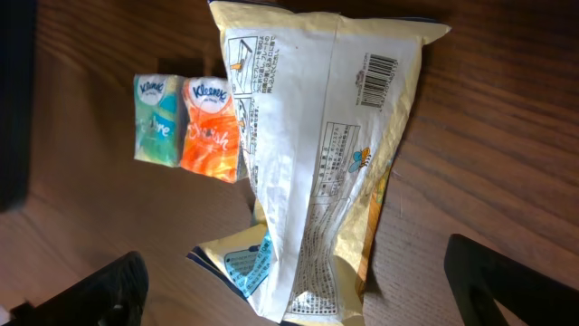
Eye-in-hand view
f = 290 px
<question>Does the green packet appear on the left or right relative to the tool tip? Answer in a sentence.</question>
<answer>To line up with the green packet, the gripper must shift left.</answer>
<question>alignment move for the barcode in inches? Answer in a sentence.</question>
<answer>The horizontal and vertical correction to target the barcode is 2 inches right and 2 inches up.</answer>
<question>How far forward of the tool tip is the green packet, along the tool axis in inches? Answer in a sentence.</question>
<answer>The fingertips would come level with the green packet after a forward move of 6 inches.</answer>
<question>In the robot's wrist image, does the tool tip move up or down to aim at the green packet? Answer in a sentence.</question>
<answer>In the gripper's camera frame, the direction toward the green packet is up.</answer>
